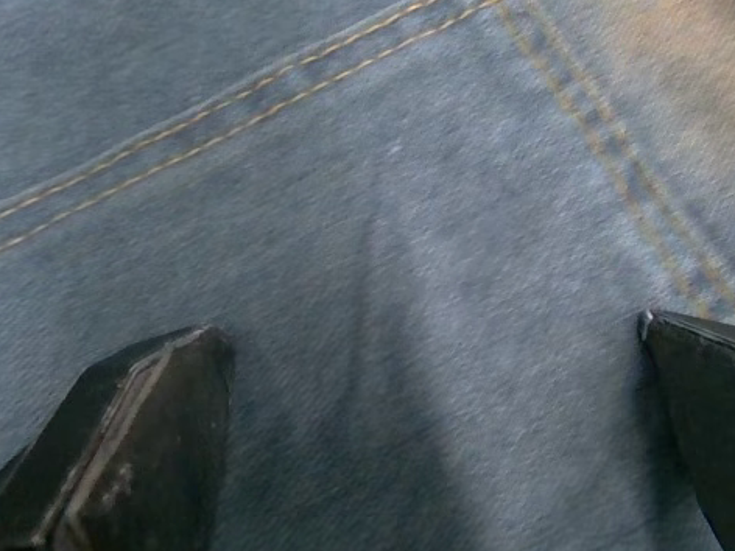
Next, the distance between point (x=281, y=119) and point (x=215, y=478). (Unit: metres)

It's about 0.065 m.

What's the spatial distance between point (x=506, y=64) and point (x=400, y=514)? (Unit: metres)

approx 0.083 m

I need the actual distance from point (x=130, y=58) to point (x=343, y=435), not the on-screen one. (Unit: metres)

Around 0.083 m.

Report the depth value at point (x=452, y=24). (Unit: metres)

Roughly 0.119 m from the viewpoint.

